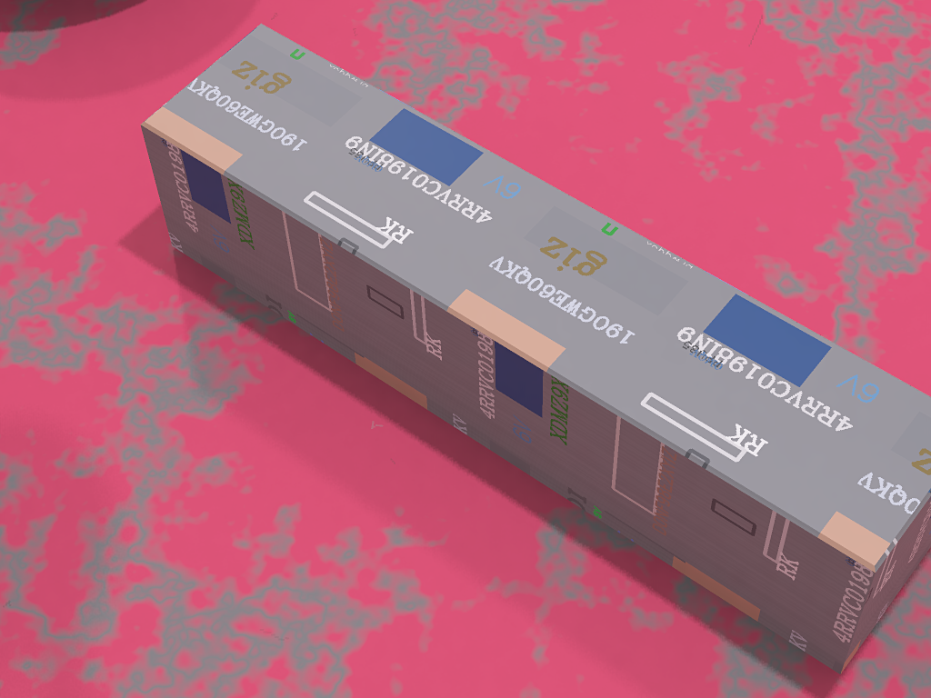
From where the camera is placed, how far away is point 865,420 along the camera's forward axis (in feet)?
1.152

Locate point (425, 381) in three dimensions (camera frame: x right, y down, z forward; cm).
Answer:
(-0.9, 0.8, 40.1)

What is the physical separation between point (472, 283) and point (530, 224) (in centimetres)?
2.1

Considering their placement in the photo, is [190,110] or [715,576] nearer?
[715,576]

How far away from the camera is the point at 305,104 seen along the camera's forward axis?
408 mm

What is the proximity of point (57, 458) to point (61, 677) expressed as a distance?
5.7 centimetres

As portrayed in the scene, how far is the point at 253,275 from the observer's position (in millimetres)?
424

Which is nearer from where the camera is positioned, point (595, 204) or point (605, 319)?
point (605, 319)

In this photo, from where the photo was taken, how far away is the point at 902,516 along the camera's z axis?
13.29 inches

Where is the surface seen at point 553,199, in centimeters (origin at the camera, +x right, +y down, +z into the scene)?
(2.0, -3.4, 38.8)

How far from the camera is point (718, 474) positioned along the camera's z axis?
0.345m

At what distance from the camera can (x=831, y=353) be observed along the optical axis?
0.361m

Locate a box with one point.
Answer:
(556, 339)

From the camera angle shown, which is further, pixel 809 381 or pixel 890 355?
pixel 890 355

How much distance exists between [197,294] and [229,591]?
86 millimetres

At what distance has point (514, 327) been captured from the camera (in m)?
0.367

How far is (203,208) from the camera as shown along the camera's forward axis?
41.6 centimetres

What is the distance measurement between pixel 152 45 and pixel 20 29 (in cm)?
4.0
